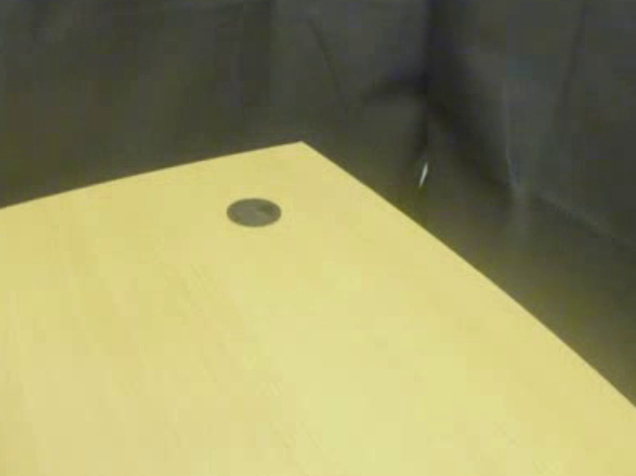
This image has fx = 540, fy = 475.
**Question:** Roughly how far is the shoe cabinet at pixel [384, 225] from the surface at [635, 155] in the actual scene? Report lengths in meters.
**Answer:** no shoe cabinet in view

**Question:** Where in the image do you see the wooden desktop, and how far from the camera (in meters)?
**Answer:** [217, 376], 0.323 meters

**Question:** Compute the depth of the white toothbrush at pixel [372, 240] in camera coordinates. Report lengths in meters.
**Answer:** not in frame

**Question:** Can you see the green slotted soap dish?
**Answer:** no

